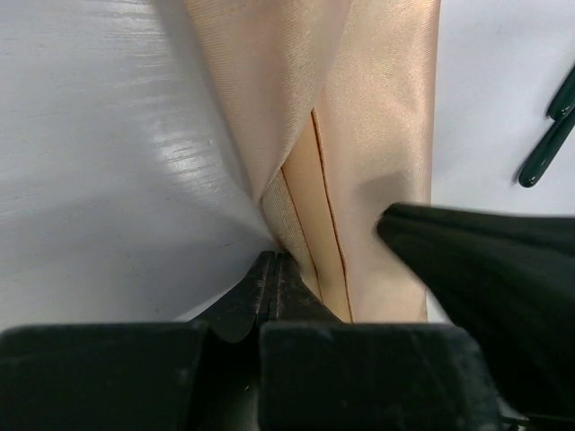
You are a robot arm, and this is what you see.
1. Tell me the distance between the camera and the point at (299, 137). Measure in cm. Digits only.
12.2
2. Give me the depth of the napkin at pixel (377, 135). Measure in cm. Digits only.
14.7
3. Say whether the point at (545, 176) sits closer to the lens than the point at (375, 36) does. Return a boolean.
False
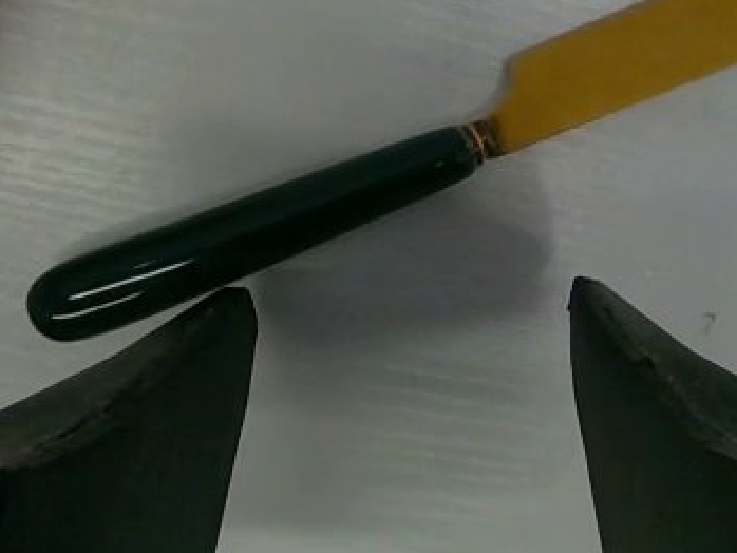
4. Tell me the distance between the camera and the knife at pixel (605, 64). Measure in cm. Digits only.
14.4
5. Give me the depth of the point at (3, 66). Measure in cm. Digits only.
13.9
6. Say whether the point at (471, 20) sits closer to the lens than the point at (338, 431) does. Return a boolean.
True
